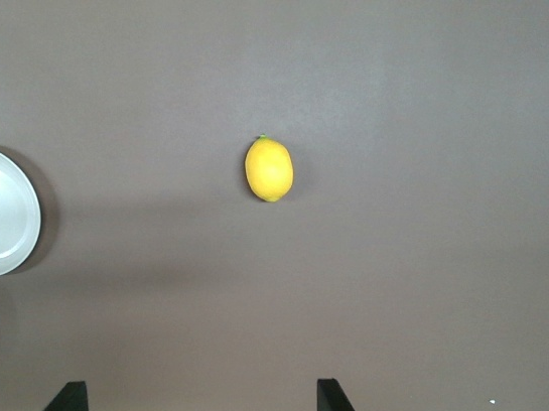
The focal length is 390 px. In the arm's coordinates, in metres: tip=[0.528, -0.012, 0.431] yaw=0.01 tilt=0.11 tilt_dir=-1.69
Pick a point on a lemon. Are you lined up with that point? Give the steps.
Lemon: at (268, 161)
Going straight down, the gripper lands at: (222, 219)
Gap right in the picture ≈ 0.062 m
Gap up in the picture ≈ 0.085 m
Picture right, in the arm's axes = (cos(yaw), sin(yaw)) = (cos(0.01), sin(0.01)) = (1.000, 0.010)
Picture up, in the arm's axes = (-sin(yaw), cos(yaw)) = (-0.010, 1.000)
Move = gap right * picture right + gap up * picture up = 0.062 * (1.000, 0.010) + 0.085 * (-0.010, 1.000) = (0.061, 0.086) m
Target = tip + move = (0.528, -0.012) + (0.061, 0.086) = (0.589, 0.074) m
Distance to move = sqrt(0.061^2 + 0.086^2) = 0.105 m
Lined up (within 0.02 m)? 0.105 >= 0.02, so no
